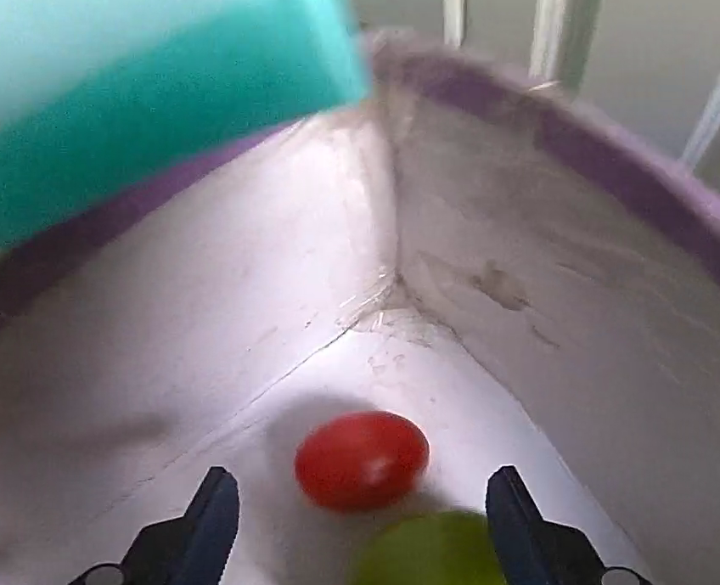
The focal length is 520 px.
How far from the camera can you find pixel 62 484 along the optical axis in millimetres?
143

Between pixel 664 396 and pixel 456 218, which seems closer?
pixel 664 396

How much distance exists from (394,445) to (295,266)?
6.3 centimetres

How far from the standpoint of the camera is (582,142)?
9.0cm

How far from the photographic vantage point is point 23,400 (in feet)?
0.366

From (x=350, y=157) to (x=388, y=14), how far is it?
0.295 m

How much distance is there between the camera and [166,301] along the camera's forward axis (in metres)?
0.125

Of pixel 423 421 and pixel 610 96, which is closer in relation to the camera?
pixel 423 421

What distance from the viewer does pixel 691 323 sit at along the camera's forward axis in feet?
0.291

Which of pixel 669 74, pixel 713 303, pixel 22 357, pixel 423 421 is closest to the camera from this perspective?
pixel 713 303

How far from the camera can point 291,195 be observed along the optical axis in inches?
5.04

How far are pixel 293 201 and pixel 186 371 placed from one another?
0.060 m

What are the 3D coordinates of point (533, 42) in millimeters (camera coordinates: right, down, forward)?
(118, -175, 319)

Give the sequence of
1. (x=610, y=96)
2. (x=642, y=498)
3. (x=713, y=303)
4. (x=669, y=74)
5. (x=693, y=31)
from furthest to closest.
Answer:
(x=610, y=96), (x=669, y=74), (x=693, y=31), (x=642, y=498), (x=713, y=303)

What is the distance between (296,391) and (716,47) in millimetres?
308

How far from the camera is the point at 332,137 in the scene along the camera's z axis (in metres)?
0.123

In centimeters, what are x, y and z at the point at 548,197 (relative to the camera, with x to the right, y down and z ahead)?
(4.0, -2.1, 10.5)

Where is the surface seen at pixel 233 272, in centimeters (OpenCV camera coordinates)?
(-3.3, -0.6, 13.3)

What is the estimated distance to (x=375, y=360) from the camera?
184 mm

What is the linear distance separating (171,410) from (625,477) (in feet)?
0.464

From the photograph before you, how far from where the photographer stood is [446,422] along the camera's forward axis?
17.1cm

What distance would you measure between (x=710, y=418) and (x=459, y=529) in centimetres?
6.5

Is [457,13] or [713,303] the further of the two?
[457,13]
